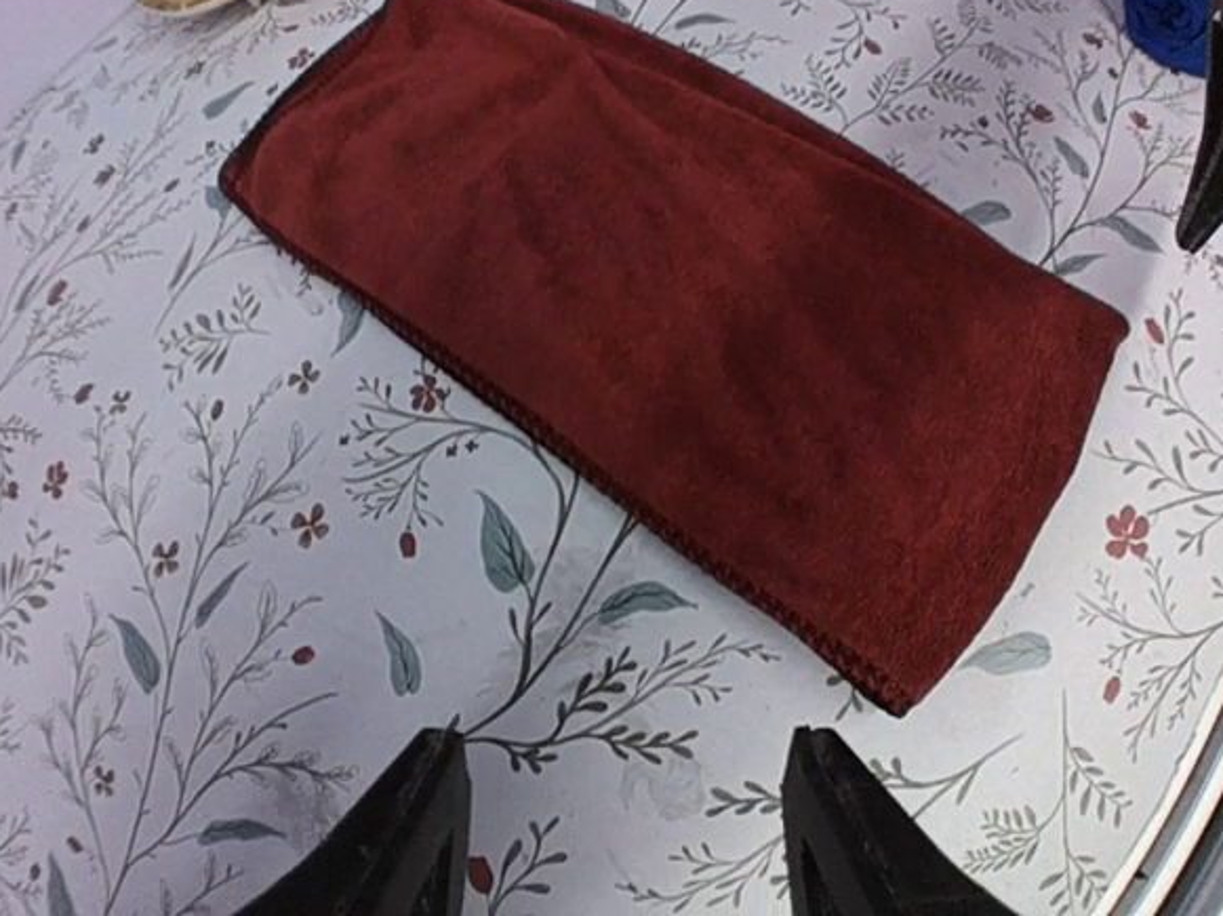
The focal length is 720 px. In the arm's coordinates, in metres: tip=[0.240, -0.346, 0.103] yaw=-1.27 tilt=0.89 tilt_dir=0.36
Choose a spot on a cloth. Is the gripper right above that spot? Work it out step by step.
Cloth: at (807, 373)
Spot straight below the gripper: (655, 742)
Offset right in the picture ~ 0.048 m
Offset up in the picture ~ 0.103 m
Picture right, in the arm's axes = (cos(yaw), sin(yaw)) = (cos(-1.27), sin(-1.27)) = (0.296, -0.955)
Picture up, in the arm's axes = (-sin(yaw), cos(yaw)) = (0.955, 0.296)
Move = offset right * picture right + offset up * picture up = 0.048 * (0.296, -0.955) + 0.103 * (0.955, 0.296) = (0.113, -0.015) m
Target = tip + move = (0.240, -0.346) + (0.113, -0.015) = (0.353, -0.361) m
Distance to move = sqrt(0.113**2 + (-0.015)**2) = 0.114 m
Lined up (within 0.02 m)? 0.114 >= 0.02, so no
